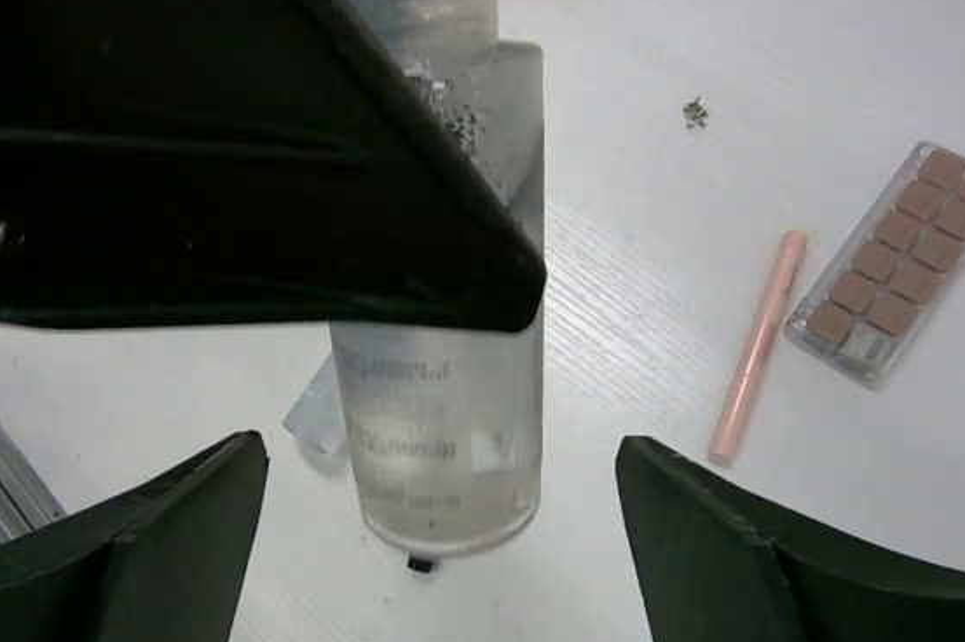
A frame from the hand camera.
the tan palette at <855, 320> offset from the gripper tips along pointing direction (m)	0.16
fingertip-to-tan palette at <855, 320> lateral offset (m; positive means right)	+0.21
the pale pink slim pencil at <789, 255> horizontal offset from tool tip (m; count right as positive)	+0.19
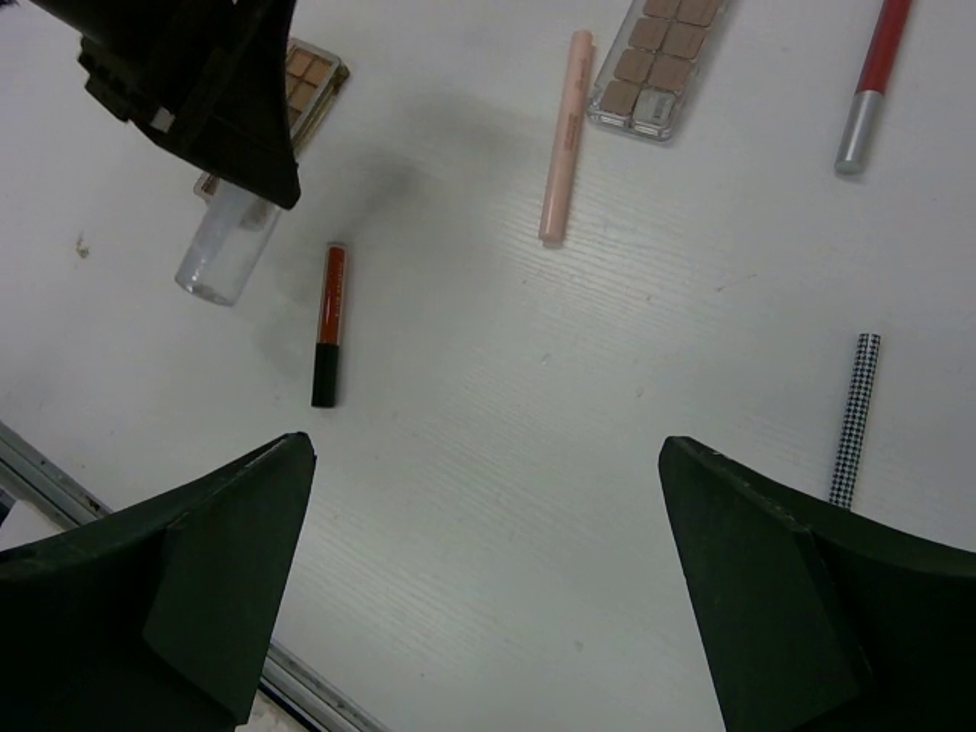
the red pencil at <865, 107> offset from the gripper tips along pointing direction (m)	0.21
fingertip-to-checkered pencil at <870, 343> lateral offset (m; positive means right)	+0.18
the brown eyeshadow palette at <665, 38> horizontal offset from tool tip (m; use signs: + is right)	+0.10
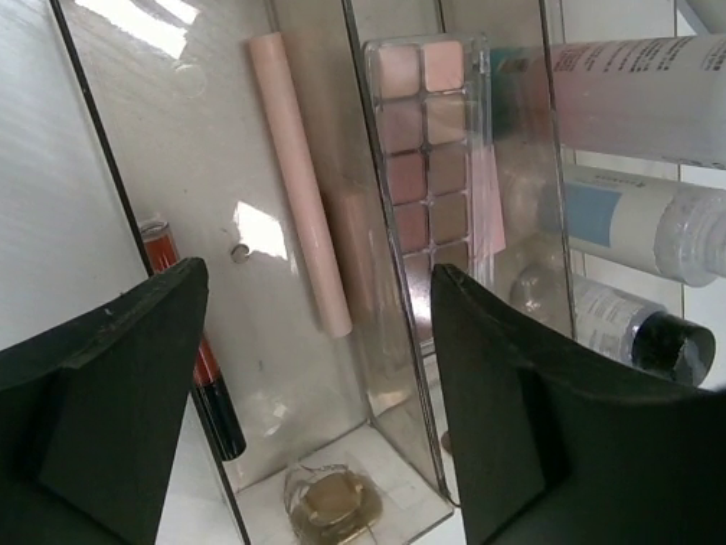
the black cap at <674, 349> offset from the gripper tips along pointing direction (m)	0.02
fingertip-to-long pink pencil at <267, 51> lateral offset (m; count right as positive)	-0.02
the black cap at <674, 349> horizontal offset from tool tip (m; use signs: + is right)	+0.15
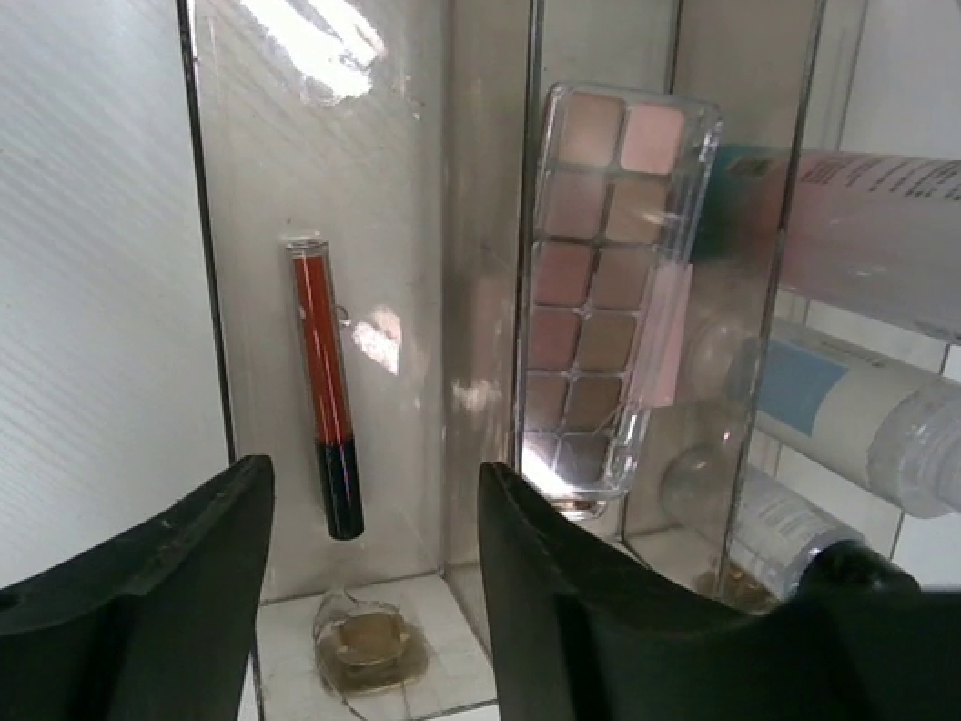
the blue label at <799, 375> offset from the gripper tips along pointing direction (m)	0.07
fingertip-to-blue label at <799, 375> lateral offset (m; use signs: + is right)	+0.13
